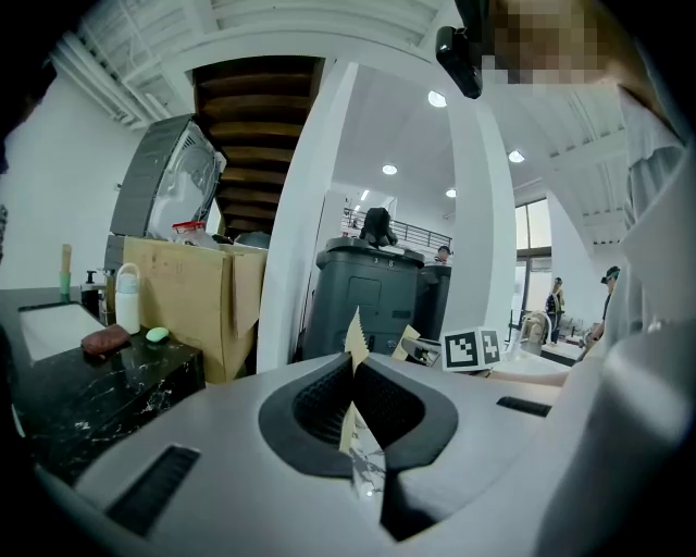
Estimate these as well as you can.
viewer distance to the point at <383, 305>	782 millimeters.
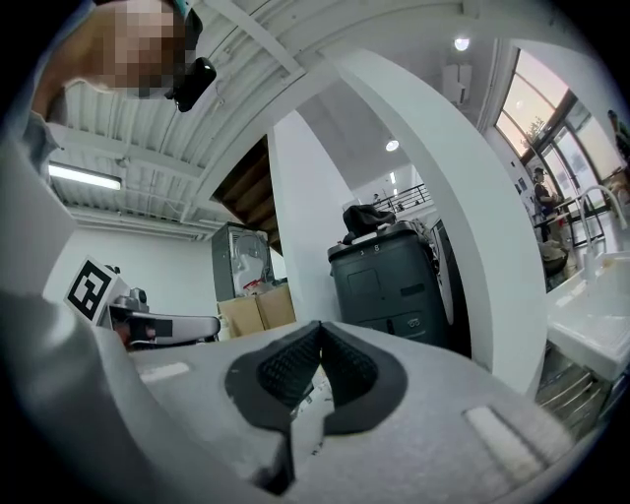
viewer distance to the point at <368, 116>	3904 millimeters.
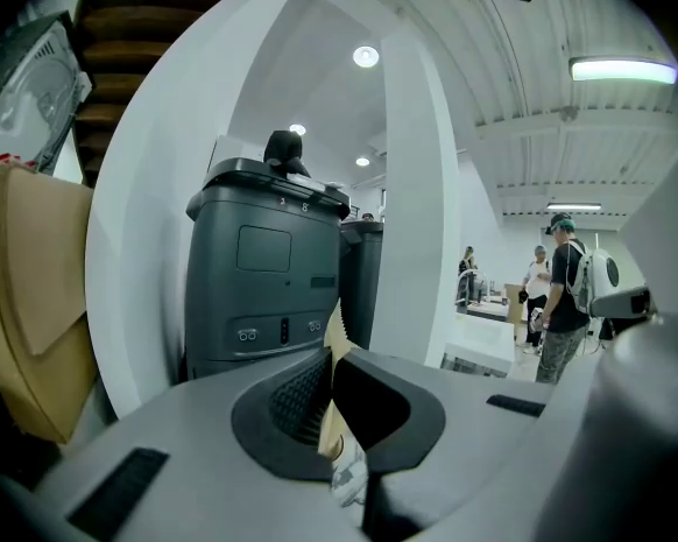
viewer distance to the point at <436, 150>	499 millimeters.
